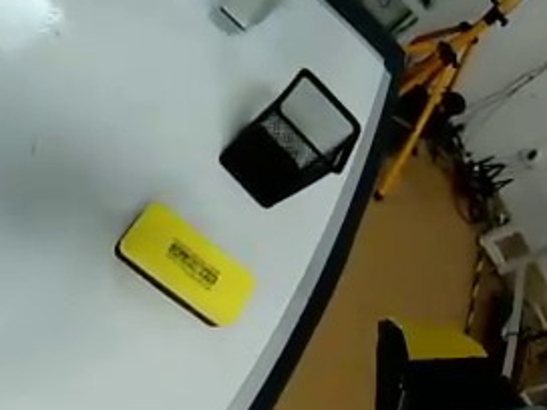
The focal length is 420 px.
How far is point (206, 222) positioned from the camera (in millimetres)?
370

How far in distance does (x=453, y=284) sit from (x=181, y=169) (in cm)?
205.5

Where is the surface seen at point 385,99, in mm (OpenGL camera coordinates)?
(183, 157, -645)

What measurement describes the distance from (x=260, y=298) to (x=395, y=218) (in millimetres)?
1653

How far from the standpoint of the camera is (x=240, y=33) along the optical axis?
49.5 cm

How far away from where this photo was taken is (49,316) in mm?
263

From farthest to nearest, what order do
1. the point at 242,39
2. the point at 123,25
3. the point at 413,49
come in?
the point at 413,49 → the point at 242,39 → the point at 123,25

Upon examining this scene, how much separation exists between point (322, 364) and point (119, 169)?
1.267m

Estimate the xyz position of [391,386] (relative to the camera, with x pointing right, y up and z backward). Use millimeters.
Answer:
(28, -39, -85)

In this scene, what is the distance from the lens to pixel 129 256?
29.4 cm

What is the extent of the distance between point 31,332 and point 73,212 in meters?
0.100

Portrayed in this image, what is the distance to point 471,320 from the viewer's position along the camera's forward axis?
6.883ft

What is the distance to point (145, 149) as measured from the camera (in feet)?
1.169

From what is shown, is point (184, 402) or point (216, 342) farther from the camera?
point (216, 342)

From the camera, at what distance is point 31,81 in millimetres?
307

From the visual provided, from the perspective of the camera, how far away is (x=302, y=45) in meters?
0.564

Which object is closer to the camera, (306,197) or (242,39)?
(306,197)

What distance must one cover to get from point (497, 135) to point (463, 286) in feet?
3.307

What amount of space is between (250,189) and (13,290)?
0.761 ft

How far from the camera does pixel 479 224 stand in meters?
2.499

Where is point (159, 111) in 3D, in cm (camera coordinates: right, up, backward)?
(-10.5, 8.8, -38.0)

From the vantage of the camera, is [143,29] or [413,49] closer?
[143,29]

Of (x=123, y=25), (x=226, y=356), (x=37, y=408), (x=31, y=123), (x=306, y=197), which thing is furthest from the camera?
(x=306, y=197)
